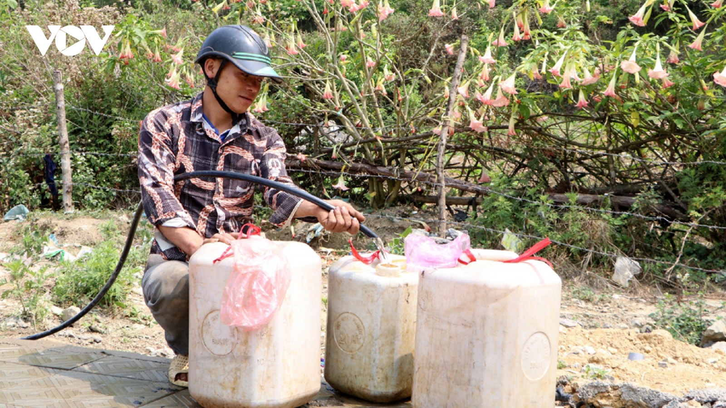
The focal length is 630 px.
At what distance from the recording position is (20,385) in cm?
264

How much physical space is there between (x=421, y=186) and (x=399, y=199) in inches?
15.0

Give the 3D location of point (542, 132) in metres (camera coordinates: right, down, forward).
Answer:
(1.70, -0.68, 6.00)

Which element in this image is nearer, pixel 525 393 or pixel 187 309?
pixel 525 393

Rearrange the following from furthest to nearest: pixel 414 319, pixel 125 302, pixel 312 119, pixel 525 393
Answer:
pixel 312 119, pixel 125 302, pixel 414 319, pixel 525 393

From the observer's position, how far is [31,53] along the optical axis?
898 centimetres

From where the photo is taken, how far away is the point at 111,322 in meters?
4.05

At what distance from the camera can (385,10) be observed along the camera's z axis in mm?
5285

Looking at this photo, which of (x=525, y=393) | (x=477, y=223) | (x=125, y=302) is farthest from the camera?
(x=477, y=223)

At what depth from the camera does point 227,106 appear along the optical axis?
2828 millimetres

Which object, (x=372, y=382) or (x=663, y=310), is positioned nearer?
(x=372, y=382)

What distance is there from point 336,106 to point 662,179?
3211 mm

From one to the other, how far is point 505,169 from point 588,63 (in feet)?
5.17

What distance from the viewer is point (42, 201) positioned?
311 inches

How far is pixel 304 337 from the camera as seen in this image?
2330mm

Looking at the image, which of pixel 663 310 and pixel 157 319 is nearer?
pixel 157 319

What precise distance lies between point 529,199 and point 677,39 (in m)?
1.85

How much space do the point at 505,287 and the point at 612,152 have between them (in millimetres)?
4369

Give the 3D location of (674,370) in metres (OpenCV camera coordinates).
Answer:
(1.56, 0.84, 3.17)

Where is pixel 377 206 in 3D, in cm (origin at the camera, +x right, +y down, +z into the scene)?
(16, 3, 725)

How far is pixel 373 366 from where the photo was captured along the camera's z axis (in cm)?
246

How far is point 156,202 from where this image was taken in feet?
8.48

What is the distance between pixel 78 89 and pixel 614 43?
6453 mm
